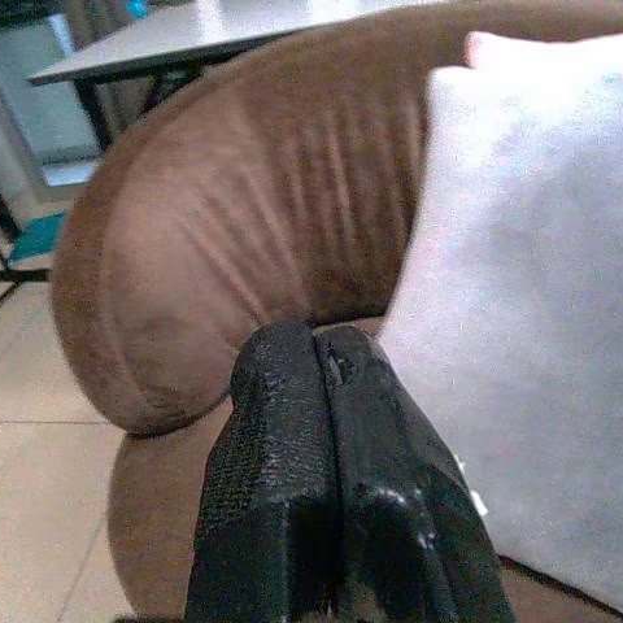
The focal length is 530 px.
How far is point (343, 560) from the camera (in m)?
0.060
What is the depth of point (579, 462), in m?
0.372
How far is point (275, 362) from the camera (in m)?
0.076
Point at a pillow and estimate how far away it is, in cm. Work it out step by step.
Position in the image: (535, 331)
Opposite edges: (532, 66), (532, 567)
Apparent size = 567 − 66 = 501 px
Real size ≈ 39.0 cm
Depth = focal length × real size / apparent size = 530 × 39.0 / 501 = 41.3 cm
